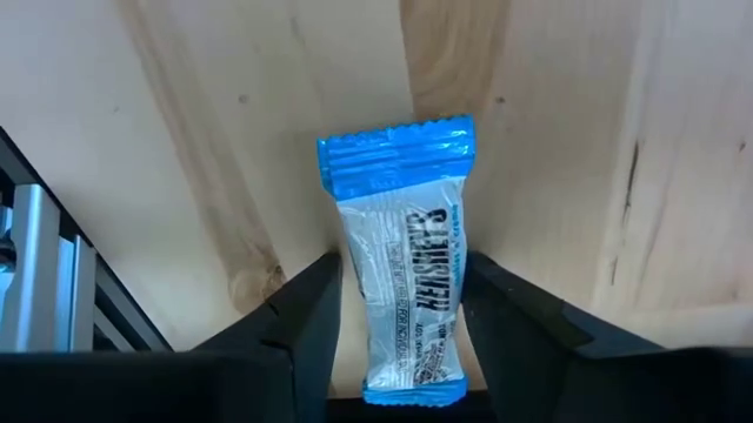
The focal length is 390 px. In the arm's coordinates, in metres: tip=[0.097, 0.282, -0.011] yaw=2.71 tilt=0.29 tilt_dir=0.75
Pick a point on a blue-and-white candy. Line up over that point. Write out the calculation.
Blue-and-white candy: pixel (400, 236)
Spot straight below the gripper: (411, 273)
Error right in the image ≈ -0.003 m
Error up in the image ≈ 0.026 m
Image right, in the arm's axes = (cos(yaw), sin(yaw)) = (cos(2.71), sin(2.71)) = (-0.908, 0.418)
Image up, in the arm's axes = (-sin(yaw), cos(yaw)) = (-0.418, -0.908)
Move = error right × image right + error up × image up = -0.003 × (-0.908, 0.418) + 0.026 × (-0.418, -0.908) = (-0.008, -0.025) m
Target = tip + move = (0.097, 0.282) + (-0.008, -0.025) = (0.089, 0.257) m
Distance to move = √((-0.008)² + (-0.025)²) = 0.026 m
Lined up before moving (within 0.02 m)? 0.026 ≥ 0.02, so no
